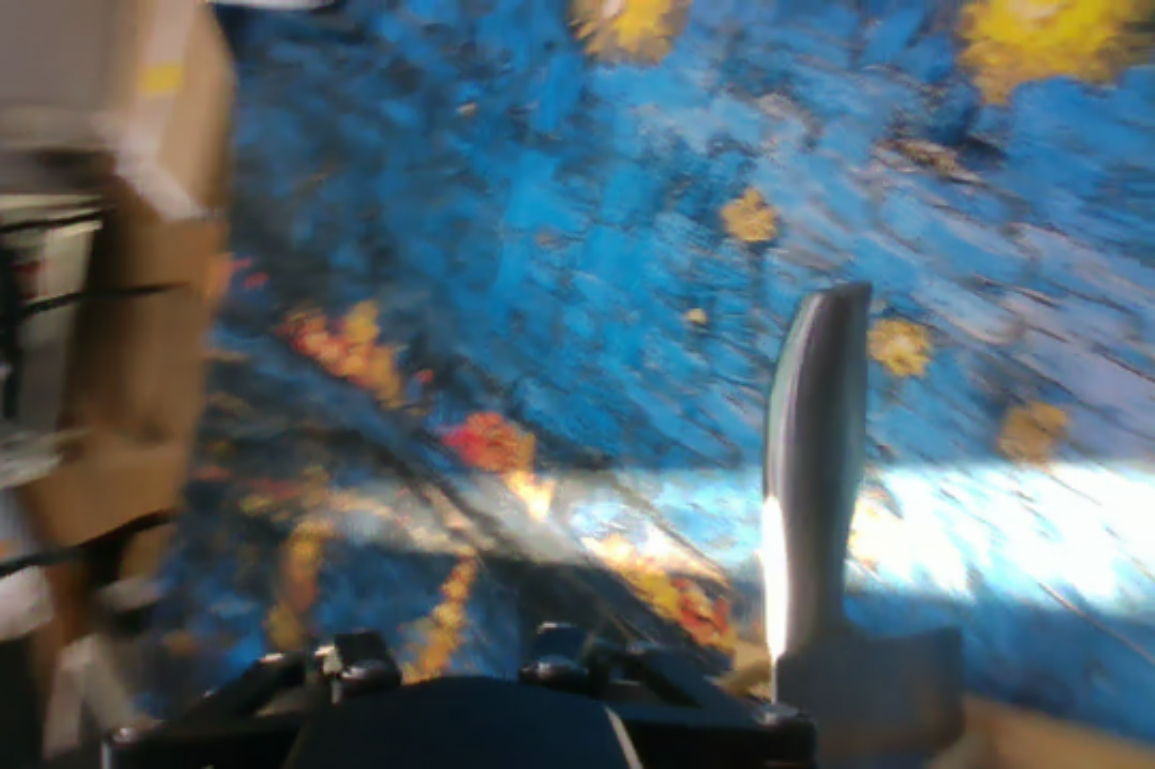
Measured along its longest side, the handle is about 11.4 cm.
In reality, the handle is 3.2 cm wide.
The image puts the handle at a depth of 30.8 cm.
